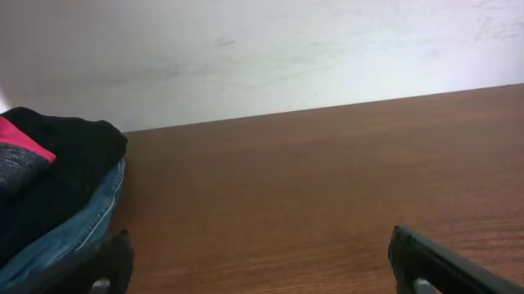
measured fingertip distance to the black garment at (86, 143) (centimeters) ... 35.6
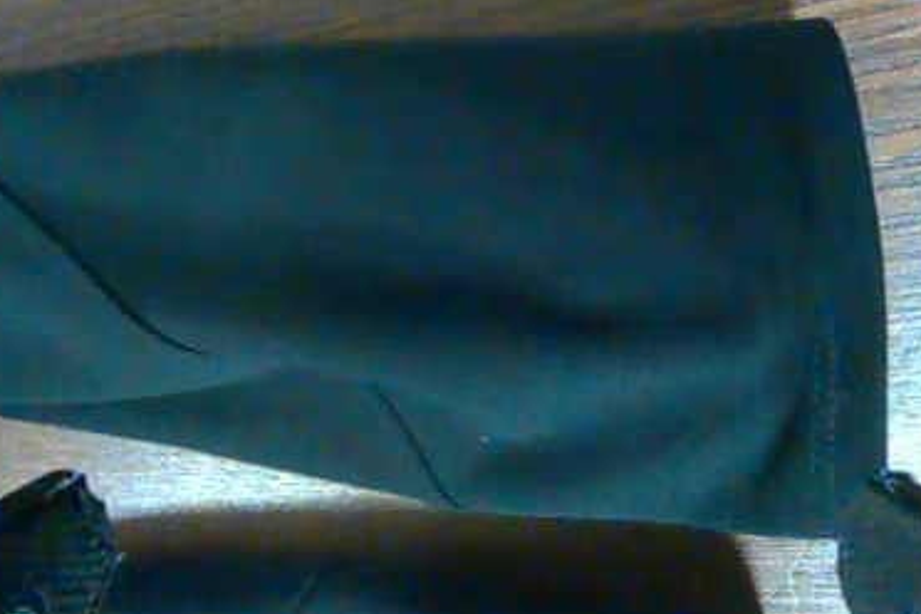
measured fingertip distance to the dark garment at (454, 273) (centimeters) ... 5.9
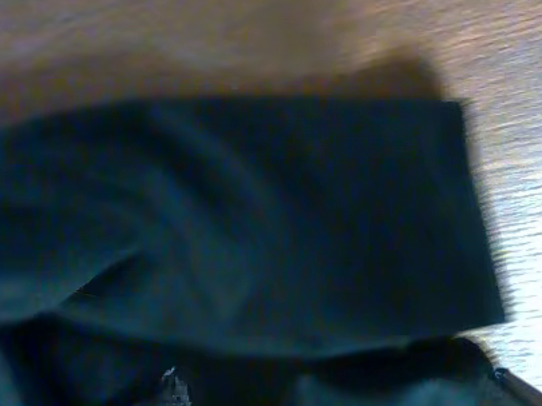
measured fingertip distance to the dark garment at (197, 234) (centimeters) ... 6.6
